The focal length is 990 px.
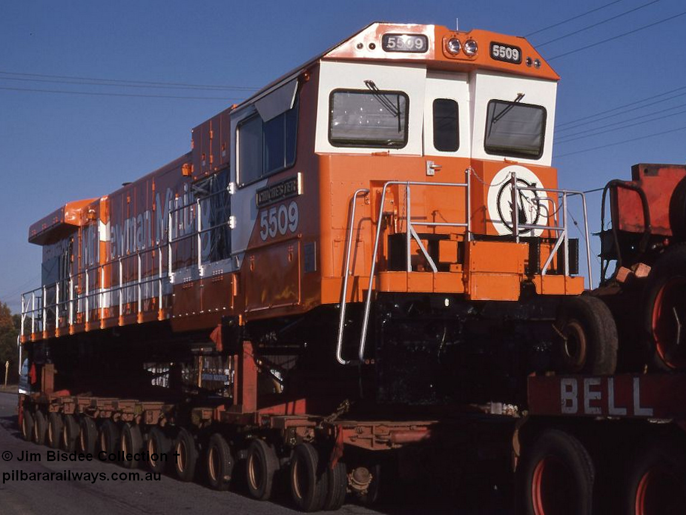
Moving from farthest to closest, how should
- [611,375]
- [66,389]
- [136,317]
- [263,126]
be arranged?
[66,389], [136,317], [263,126], [611,375]

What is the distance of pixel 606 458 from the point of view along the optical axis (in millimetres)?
7865

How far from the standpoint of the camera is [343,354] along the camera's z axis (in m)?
11.6

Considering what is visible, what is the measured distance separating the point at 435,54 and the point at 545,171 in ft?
7.01

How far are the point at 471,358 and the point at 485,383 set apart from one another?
0.33 meters

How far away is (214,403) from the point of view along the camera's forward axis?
15397mm

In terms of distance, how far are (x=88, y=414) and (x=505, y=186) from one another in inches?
441

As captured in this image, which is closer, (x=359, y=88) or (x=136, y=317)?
(x=359, y=88)

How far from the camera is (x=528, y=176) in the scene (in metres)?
12.2

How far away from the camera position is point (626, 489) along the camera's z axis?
7.31m

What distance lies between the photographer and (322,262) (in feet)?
36.9

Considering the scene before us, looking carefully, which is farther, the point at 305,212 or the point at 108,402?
the point at 108,402

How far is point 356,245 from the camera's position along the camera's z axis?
37.3ft

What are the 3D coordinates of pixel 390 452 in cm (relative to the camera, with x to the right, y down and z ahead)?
(53, 218, 1115)

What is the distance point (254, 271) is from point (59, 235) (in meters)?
13.1

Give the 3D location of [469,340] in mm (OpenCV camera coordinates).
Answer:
(1371, 896, 10755)

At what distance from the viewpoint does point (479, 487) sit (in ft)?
39.6

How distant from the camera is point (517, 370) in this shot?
1089 cm

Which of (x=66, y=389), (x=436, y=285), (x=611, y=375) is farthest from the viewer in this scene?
(x=66, y=389)

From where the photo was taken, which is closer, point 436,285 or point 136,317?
point 436,285

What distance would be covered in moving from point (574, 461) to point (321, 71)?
18.0ft

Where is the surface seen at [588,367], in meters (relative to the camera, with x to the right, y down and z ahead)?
(2.04, 0.91, 8.21)

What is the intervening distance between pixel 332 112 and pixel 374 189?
101cm
